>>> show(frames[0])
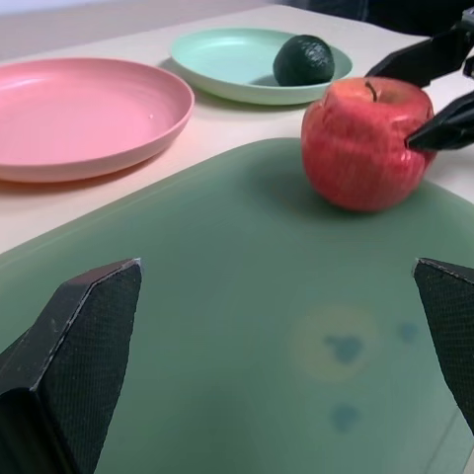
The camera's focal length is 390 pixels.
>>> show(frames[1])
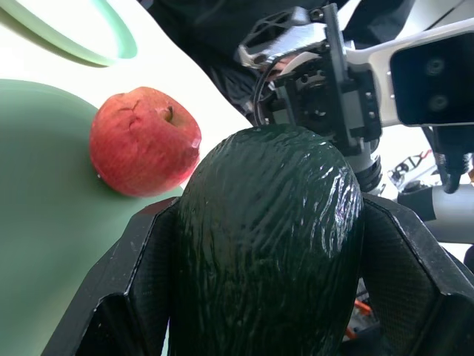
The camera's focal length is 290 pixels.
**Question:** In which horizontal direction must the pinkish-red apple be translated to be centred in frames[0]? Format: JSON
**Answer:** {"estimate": "left"}

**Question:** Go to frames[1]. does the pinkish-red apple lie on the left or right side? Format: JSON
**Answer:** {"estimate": "left"}

